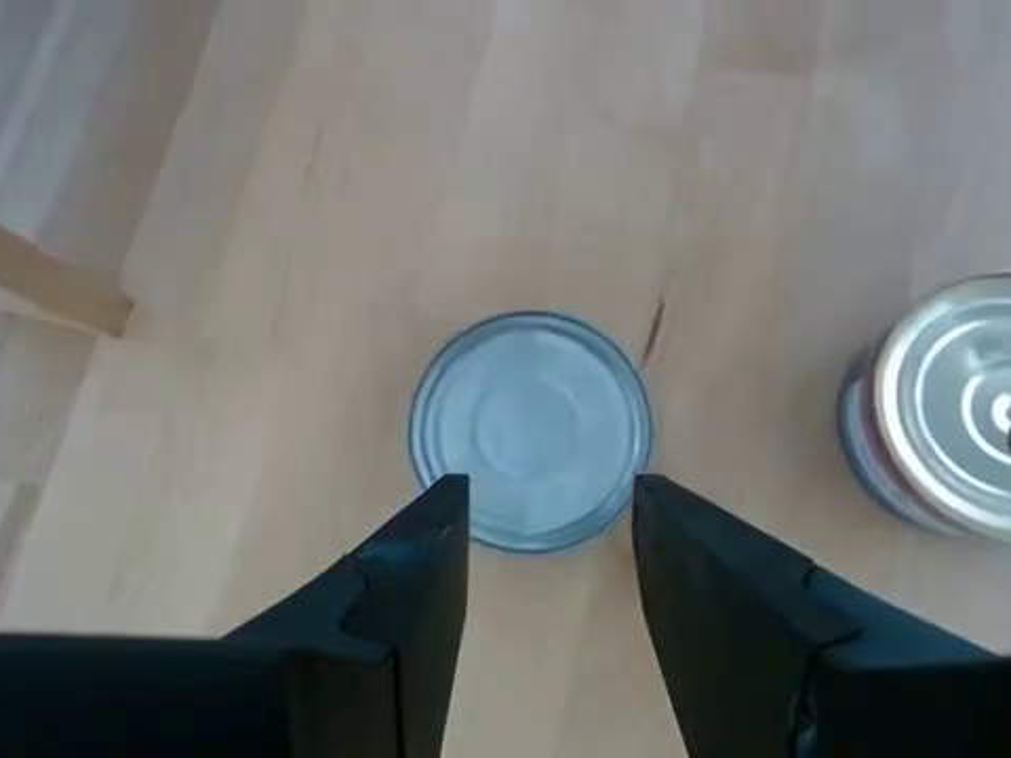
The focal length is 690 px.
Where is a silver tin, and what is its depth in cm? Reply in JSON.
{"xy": [990, 392], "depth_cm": 20.9}
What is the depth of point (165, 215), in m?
0.312
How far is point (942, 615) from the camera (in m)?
0.234
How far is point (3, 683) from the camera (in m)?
0.035
